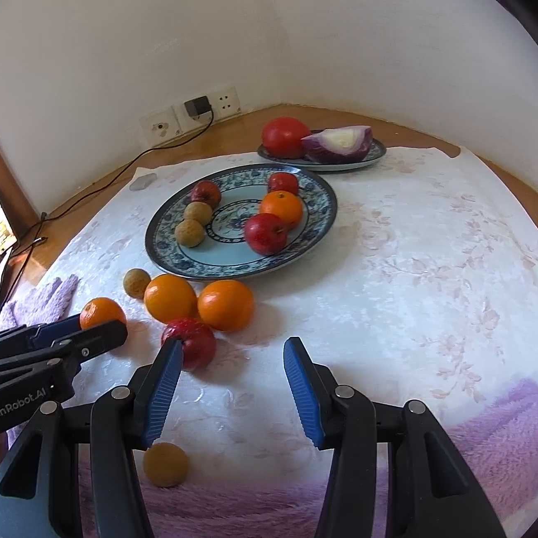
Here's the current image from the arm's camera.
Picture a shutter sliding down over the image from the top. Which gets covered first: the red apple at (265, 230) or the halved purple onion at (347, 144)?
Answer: the halved purple onion
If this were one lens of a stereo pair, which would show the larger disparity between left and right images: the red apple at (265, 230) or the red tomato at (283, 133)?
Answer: the red apple
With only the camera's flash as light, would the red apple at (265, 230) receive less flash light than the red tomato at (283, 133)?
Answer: no
